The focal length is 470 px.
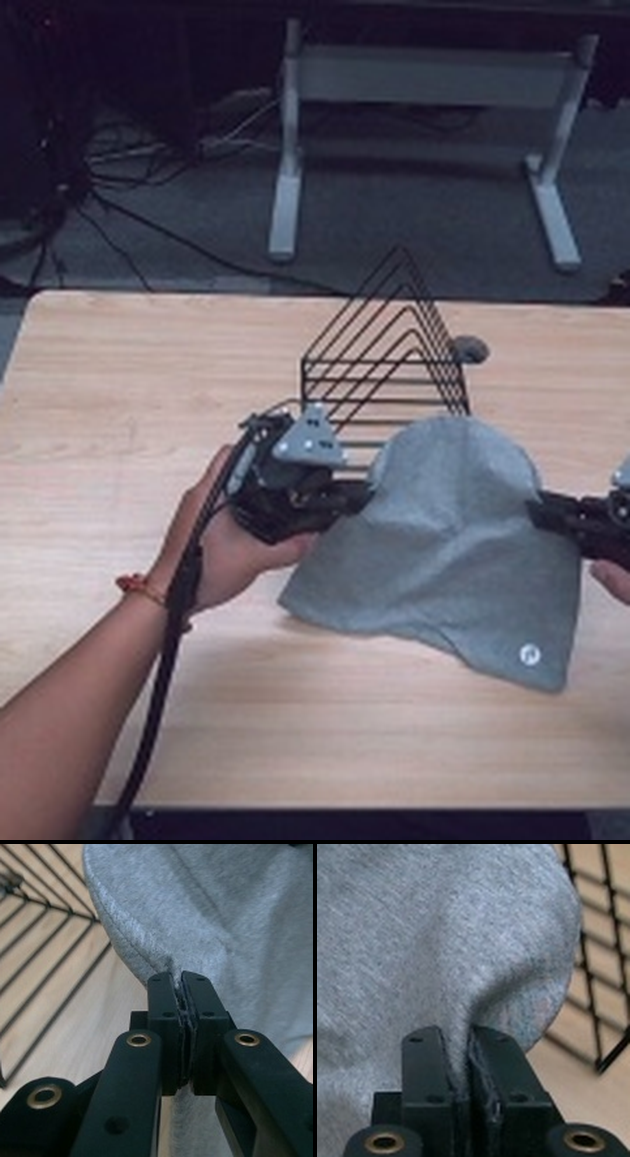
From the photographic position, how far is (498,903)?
14.1 centimetres

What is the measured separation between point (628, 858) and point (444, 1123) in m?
0.395

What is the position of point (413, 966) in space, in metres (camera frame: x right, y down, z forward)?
(-0.020, -0.011, 0.154)

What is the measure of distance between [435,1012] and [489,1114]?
48 mm

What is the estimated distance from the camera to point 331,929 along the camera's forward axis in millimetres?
173

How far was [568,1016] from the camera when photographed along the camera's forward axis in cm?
29.7

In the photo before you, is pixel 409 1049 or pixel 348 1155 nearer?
pixel 348 1155

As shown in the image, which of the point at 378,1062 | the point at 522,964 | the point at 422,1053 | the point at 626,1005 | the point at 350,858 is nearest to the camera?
the point at 422,1053

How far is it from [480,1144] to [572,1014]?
22.2cm

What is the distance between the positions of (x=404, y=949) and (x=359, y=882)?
1.34 inches

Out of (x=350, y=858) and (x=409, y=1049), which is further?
(x=350, y=858)

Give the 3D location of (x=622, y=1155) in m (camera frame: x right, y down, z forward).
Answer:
(0.020, 0.022, 0.067)

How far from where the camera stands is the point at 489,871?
0.505 ft

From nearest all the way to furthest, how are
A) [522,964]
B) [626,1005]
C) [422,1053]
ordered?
[422,1053]
[522,964]
[626,1005]

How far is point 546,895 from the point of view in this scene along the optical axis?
0.142 meters

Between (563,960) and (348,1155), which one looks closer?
(348,1155)

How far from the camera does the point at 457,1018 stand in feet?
0.369

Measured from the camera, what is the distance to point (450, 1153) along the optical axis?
7.7 centimetres

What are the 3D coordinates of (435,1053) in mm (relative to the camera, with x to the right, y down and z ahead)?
(-8, 11, 94)

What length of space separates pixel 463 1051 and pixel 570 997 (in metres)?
0.210

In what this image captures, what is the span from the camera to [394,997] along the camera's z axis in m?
0.159

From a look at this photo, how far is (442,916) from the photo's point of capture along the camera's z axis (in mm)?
147

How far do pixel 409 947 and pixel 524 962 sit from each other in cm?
5.1
